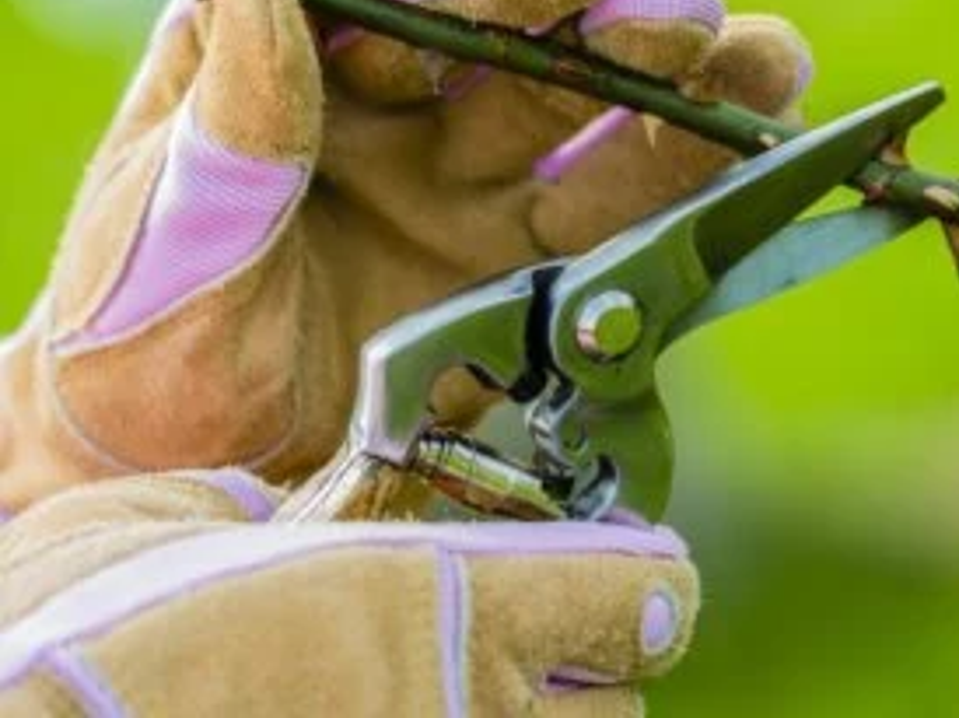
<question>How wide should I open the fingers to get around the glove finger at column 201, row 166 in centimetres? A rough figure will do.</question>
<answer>3 centimeters or so.</answer>
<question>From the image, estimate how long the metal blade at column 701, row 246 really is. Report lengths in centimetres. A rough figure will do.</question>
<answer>About 8 centimeters, I think.</answer>
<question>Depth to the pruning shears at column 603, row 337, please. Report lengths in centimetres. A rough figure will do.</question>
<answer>It's about 70 centimeters away.</answer>
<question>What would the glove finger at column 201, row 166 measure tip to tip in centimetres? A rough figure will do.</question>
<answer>Looks like 7 centimeters.</answer>
